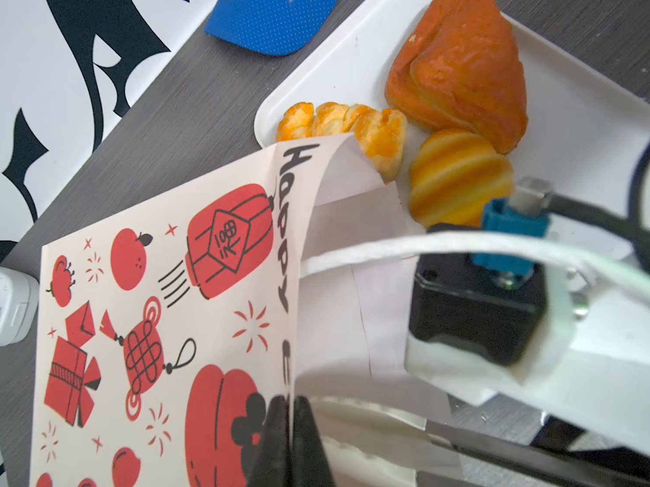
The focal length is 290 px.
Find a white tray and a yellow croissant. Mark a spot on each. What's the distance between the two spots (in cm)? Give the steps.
White tray: at (591, 129), depth ≈ 21.6 cm
Yellow croissant: at (379, 129), depth ≈ 23.2 cm
Offset across the image ≈ 15.3 cm
Depth offset = 23.2 - 21.6 = 1.6 cm
Distance = sqrt(offset across the image^2 + depth offset^2) = sqrt(15.3^2 + 1.6^2) = 15.4 cm
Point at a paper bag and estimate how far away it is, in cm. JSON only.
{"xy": [167, 348], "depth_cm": 15.2}
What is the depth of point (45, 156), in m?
0.424
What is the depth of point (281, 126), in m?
0.261
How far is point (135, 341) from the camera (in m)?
0.168
